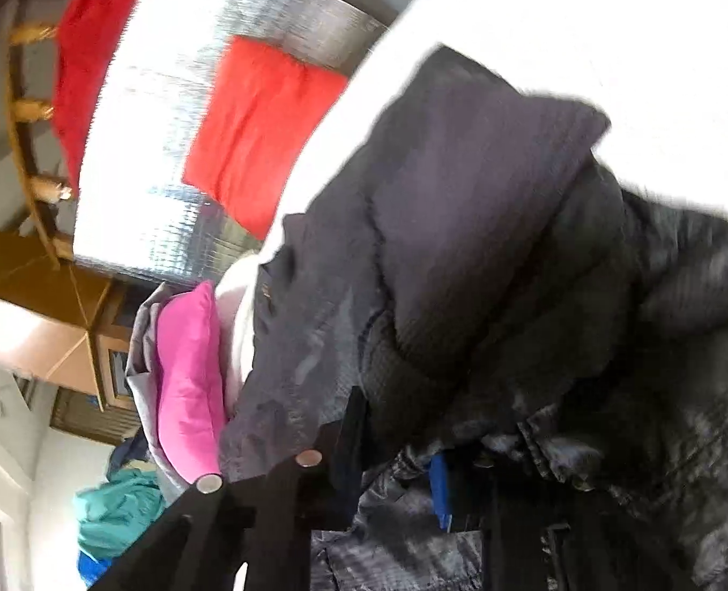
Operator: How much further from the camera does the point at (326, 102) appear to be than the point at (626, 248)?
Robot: ~48.5 centimeters
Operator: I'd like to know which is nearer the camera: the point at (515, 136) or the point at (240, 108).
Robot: The point at (515, 136)
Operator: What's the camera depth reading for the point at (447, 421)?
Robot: ~8.9 centimeters
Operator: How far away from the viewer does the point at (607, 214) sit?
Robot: ~7.2 centimeters
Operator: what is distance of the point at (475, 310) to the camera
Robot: ~9.0 centimeters
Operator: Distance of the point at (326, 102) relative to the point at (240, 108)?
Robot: ~21.8 centimeters
